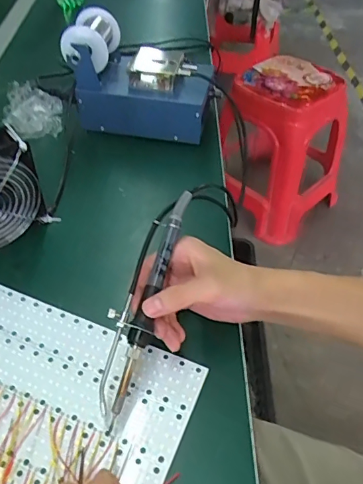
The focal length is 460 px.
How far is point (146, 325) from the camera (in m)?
0.385
